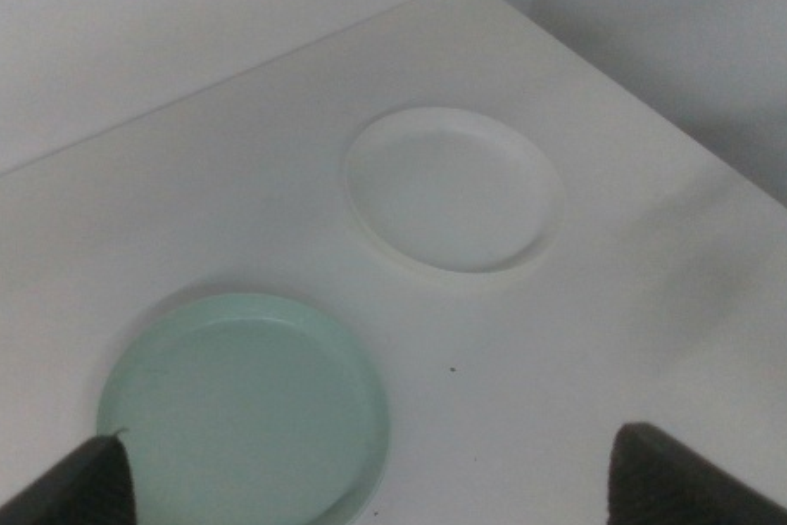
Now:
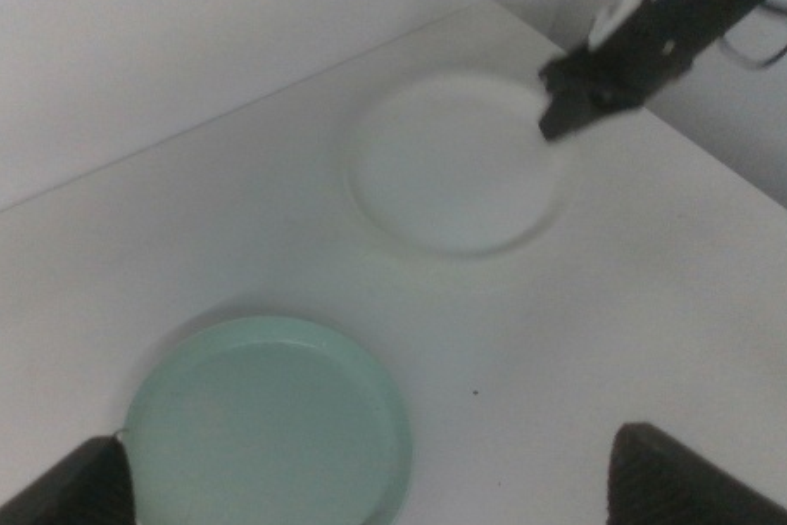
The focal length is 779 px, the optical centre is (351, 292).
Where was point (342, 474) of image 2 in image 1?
[321, 449]
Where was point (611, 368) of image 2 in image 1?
[589, 346]
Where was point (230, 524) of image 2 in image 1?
[208, 498]
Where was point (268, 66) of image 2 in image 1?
[248, 40]
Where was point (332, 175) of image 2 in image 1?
[312, 151]
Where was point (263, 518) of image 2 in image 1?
[241, 493]
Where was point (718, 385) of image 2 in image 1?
[693, 363]
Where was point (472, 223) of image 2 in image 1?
[452, 201]
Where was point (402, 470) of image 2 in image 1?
[381, 445]
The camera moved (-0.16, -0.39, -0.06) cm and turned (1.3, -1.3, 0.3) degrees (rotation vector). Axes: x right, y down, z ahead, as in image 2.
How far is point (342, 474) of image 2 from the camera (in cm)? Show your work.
In image 1: (321, 449)
Lens distortion: small
With the camera's turn undone = (321, 449) rotated by (-1.3, 1.3, -0.3) degrees = (339, 467)
Parallax in y = 467 − 474 = -7 px, too small to triangulate
Estimated depth ≈ 51.4 cm
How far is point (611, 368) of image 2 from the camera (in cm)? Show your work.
In image 1: (589, 346)
Lens distortion: small
With the camera's turn undone = (589, 346) rotated by (-1.3, 1.3, -0.3) degrees = (609, 363)
Parallax in y = 363 − 368 = -5 px, too small to triangulate
Estimated depth ≈ 58.6 cm
